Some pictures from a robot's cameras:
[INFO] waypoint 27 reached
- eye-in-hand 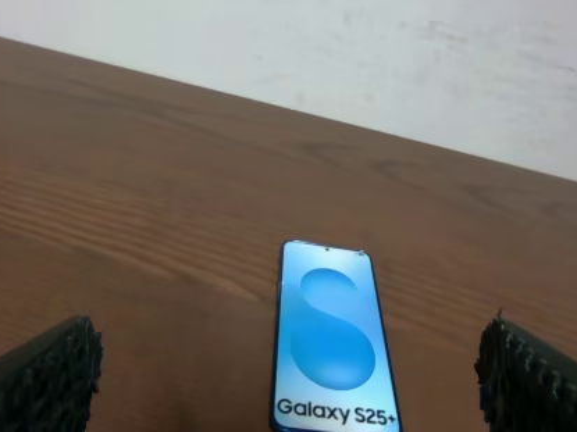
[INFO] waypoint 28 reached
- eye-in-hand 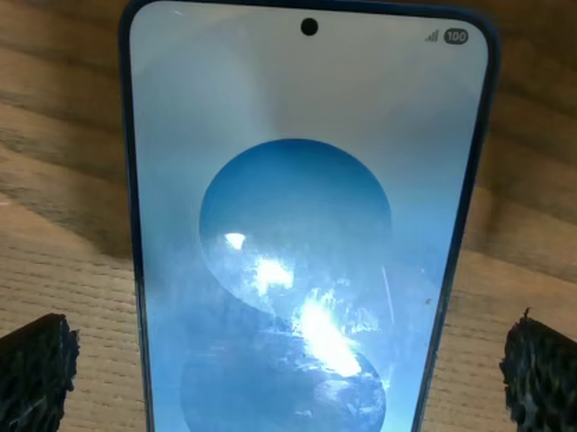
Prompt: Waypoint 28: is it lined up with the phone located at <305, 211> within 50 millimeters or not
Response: yes

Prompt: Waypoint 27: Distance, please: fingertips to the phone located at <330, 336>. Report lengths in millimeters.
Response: approximately 216 millimeters

